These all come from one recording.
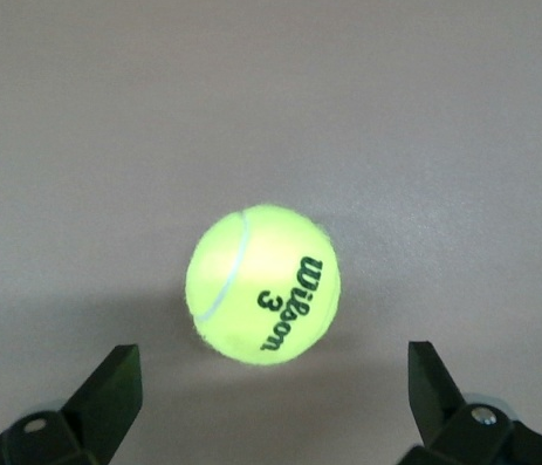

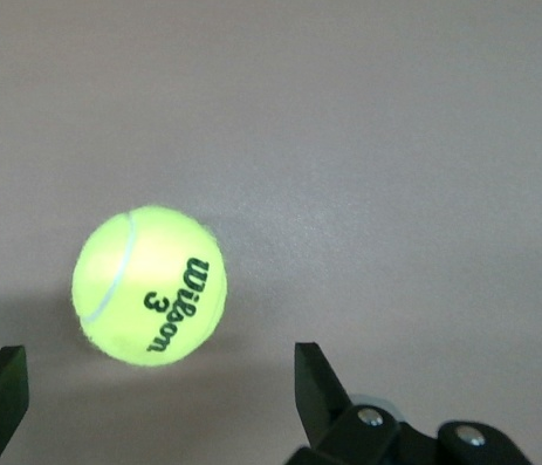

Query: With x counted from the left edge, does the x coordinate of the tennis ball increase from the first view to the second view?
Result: No.
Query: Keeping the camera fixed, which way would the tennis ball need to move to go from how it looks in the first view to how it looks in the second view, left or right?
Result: Left.
